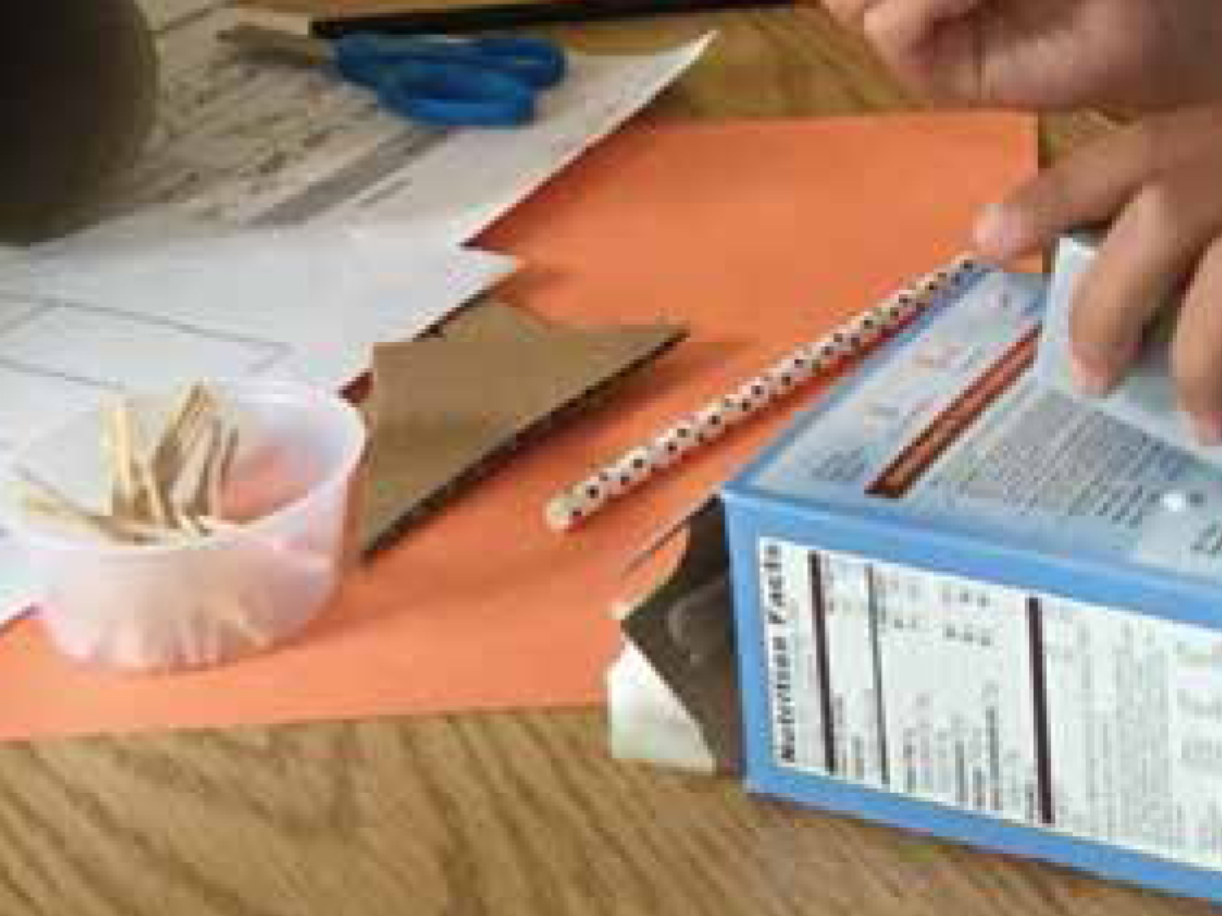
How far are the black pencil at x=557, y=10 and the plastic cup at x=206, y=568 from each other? 14.5 in.
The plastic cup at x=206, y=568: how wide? 2.8 in.
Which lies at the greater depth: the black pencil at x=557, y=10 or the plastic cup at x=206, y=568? The black pencil.
